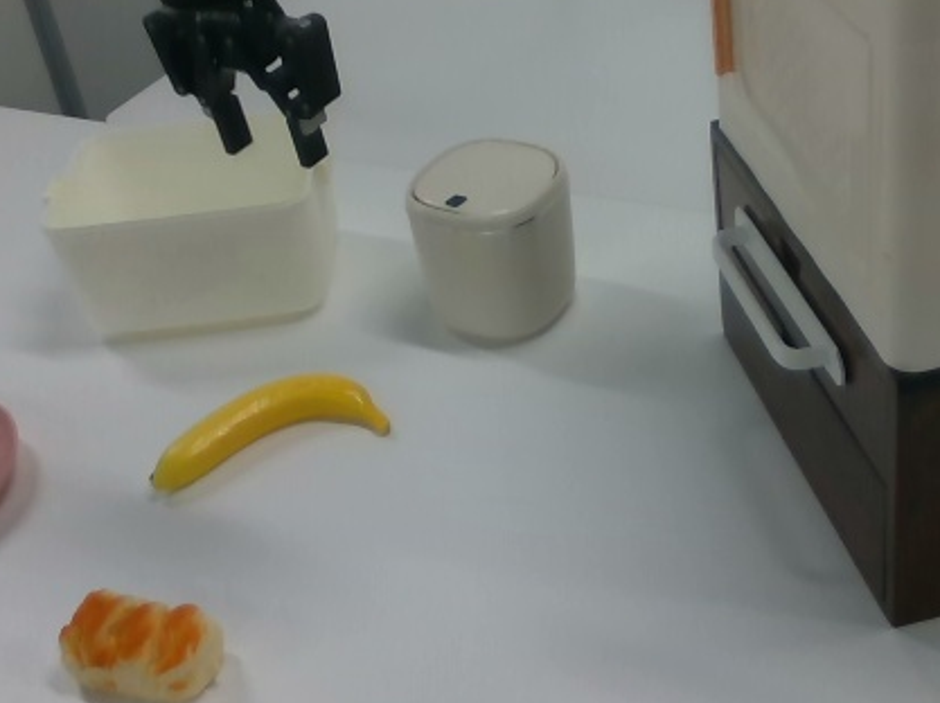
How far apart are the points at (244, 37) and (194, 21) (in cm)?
4.2
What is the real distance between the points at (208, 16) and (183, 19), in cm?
2.5
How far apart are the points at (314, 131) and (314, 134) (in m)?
0.001
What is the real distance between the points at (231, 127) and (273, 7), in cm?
11.4
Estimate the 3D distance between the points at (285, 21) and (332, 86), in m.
0.052
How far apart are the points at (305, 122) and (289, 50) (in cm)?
5.7
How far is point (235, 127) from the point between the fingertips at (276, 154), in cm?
3.7
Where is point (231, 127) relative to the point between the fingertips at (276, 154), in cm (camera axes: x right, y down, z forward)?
-3.2, -1.9, 0.7
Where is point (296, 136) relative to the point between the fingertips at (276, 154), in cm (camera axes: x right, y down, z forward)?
2.0, -0.9, -4.1
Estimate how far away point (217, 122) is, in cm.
92.4
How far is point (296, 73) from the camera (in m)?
0.846
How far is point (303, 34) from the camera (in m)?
0.832
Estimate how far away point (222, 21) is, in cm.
86.0
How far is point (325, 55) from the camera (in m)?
0.853
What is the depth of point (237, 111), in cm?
93.5
